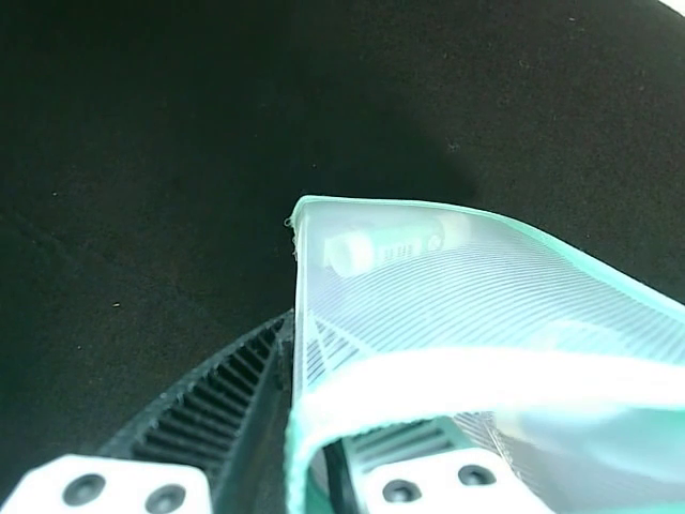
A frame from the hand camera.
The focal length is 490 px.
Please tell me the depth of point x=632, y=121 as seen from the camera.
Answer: About 21 centimetres
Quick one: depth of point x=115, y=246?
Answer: About 20 centimetres
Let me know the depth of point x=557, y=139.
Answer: About 21 centimetres
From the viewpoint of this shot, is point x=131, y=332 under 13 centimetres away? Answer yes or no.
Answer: No
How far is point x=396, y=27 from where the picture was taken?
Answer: About 19 centimetres
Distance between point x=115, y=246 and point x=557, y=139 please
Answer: About 19 centimetres
